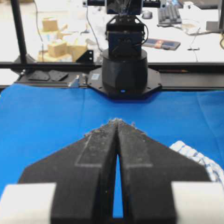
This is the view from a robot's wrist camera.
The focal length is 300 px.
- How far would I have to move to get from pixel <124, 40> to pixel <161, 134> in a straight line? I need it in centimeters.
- Around 24.7 cm.
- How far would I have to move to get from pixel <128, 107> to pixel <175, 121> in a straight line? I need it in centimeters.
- Around 11.9 cm.
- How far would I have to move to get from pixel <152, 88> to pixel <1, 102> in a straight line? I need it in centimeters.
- Around 37.7 cm.
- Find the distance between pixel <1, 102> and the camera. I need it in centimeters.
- 75.3 cm from the camera.
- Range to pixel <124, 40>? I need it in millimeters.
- Pixel <124, 40> sits about 723 mm away.
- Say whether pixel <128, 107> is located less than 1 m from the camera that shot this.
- yes
